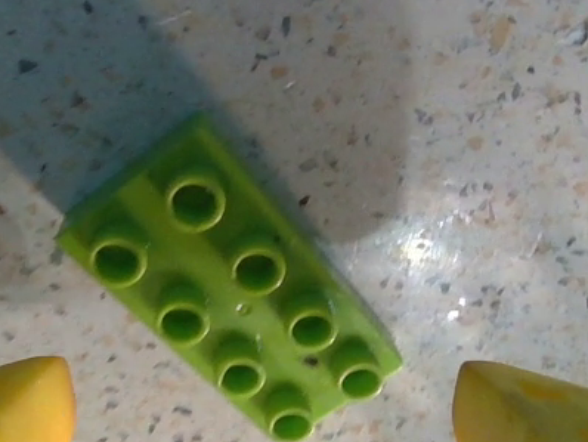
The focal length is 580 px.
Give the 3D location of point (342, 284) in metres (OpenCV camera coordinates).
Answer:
(0.009, 0.012, 0.109)

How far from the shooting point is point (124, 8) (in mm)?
85

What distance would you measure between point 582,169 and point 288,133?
0.191ft

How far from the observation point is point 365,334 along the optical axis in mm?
112

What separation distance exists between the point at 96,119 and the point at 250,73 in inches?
1.05

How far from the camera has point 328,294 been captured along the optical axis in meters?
0.106

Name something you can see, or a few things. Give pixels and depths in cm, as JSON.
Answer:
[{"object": "lime green lego", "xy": [226, 300], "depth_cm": 10.3}]

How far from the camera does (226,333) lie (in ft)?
0.348

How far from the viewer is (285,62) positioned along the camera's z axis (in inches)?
3.69

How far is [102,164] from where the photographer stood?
0.097 meters

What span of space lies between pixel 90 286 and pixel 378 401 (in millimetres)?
69

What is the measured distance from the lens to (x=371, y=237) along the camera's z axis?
0.113 meters

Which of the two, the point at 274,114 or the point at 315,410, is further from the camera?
the point at 315,410

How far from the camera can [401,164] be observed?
106 mm

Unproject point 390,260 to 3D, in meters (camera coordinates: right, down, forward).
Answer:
(0.019, 0.008, 0.116)

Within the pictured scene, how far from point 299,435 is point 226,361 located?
0.025 metres
